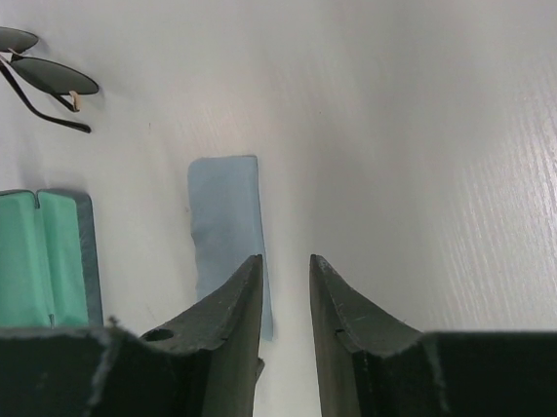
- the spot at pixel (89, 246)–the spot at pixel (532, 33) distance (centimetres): 38.3
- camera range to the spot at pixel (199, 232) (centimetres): 30.7
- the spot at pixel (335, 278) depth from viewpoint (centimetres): 11.1
